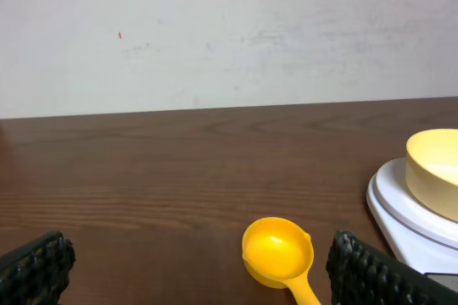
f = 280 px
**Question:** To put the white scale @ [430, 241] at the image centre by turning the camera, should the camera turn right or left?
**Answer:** right

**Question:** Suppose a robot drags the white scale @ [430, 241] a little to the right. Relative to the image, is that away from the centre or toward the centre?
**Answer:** away from the centre

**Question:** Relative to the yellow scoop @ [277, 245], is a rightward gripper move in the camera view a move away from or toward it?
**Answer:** toward

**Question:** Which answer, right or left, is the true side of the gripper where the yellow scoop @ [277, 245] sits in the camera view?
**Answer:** right

